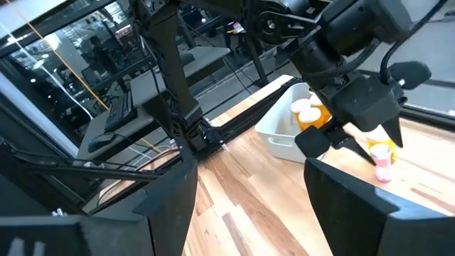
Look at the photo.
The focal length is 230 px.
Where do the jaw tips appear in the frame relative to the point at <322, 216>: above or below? above
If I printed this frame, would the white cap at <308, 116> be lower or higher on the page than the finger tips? higher
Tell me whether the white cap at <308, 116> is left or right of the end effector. right
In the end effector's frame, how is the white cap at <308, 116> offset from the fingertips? 15.0 cm to the right, 9.0 cm down and 36.6 cm forward
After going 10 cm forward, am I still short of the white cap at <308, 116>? yes
